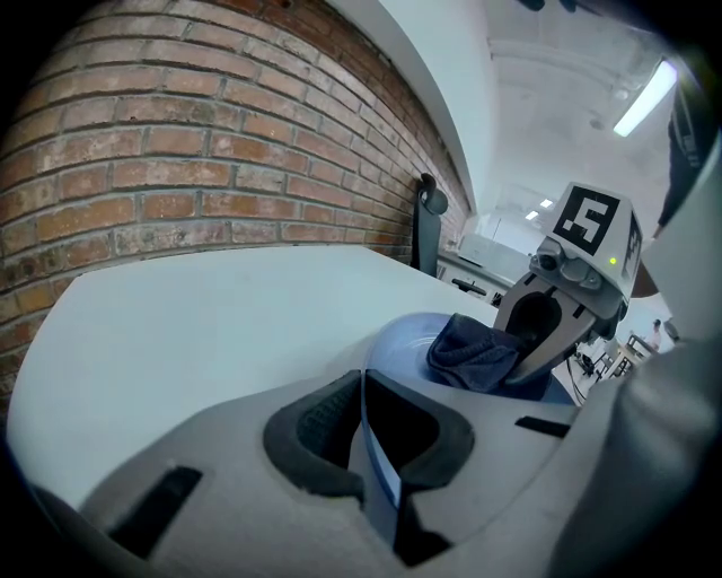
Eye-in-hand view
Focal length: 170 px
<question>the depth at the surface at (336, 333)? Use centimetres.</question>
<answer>Close to 20.1 centimetres.</answer>
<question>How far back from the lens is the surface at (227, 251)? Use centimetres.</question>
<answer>31.5 centimetres or so.</answer>
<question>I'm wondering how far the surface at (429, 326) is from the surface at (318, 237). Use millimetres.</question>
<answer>About 430 millimetres, straight-line.</answer>
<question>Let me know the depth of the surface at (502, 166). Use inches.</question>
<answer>Roughly 66.0 inches.</answer>
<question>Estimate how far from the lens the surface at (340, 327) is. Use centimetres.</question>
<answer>21.2 centimetres.</answer>
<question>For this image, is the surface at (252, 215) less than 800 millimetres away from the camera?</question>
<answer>yes</answer>
